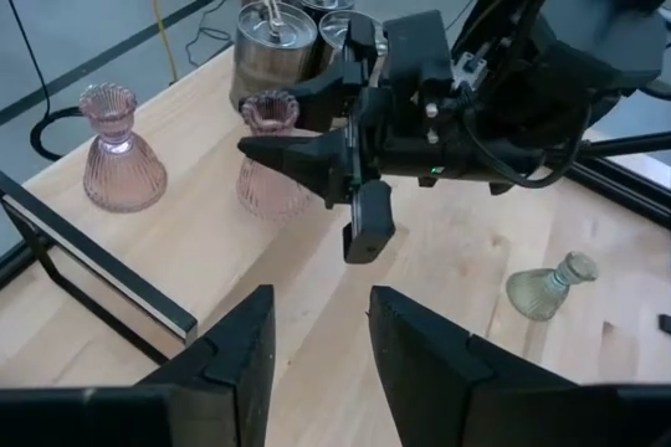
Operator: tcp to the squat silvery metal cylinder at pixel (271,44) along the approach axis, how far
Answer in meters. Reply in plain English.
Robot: In the gripper's forward direction, the gap from the tips to the squat silvery metal cylinder at pixel (271,44) measures 0.300 meters.
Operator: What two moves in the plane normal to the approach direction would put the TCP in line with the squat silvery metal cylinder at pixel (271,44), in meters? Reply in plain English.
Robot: The horizontal and vertical correction to target the squat silvery metal cylinder at pixel (271,44) is 0.020 meters to the left and 0.088 meters up.
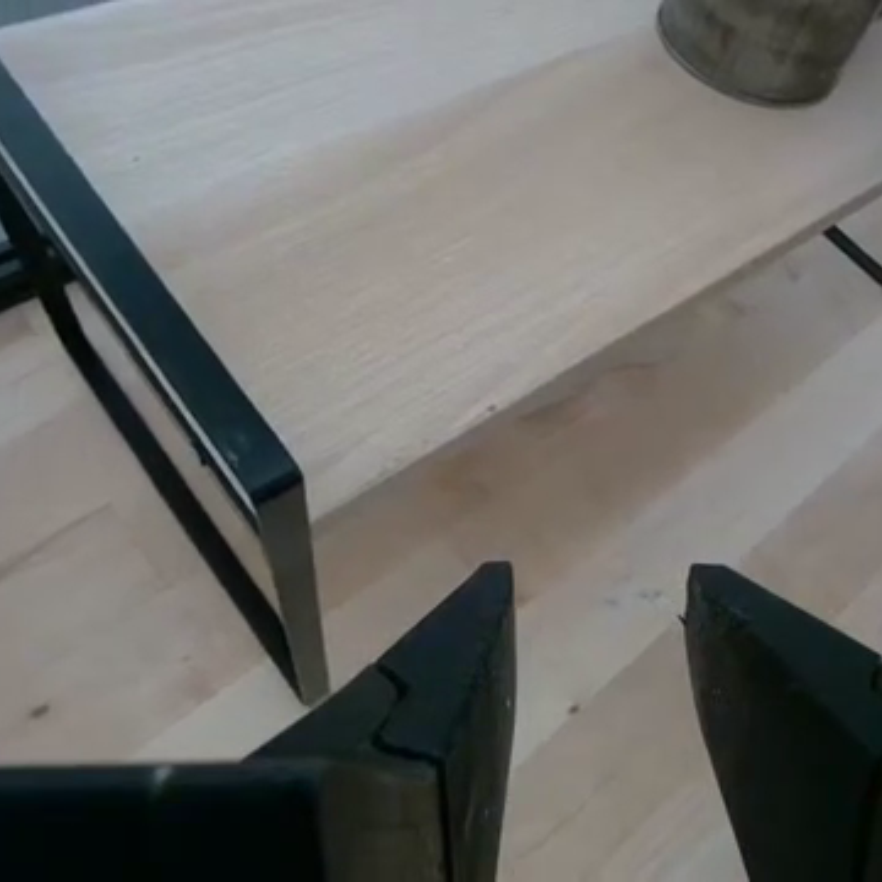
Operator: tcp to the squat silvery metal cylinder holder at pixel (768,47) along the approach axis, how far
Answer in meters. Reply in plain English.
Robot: In the gripper's forward direction, the gap from the tips to the squat silvery metal cylinder holder measures 0.233 meters.
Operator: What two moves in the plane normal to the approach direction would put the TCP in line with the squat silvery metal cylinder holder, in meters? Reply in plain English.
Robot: The horizontal and vertical correction to target the squat silvery metal cylinder holder is 0.082 meters to the right and 0.096 meters up.
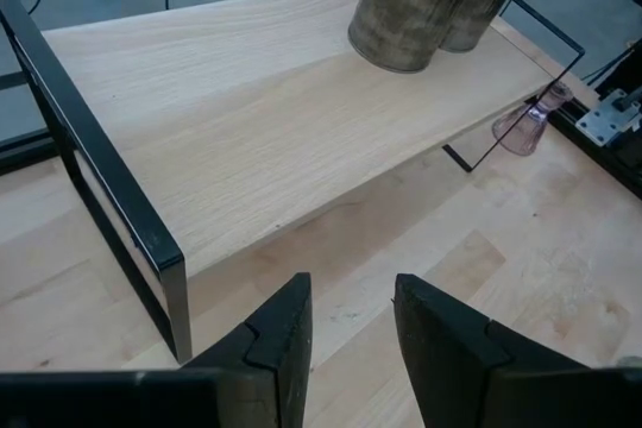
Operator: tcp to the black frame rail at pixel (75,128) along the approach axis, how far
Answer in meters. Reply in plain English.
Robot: In the gripper's forward direction, the gap from the tips to the black frame rail at pixel (75,128) measures 0.081 meters.
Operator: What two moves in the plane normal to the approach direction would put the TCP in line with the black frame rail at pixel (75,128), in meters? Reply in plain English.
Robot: The horizontal and vertical correction to target the black frame rail at pixel (75,128) is 0.120 meters to the left and 0.034 meters up.
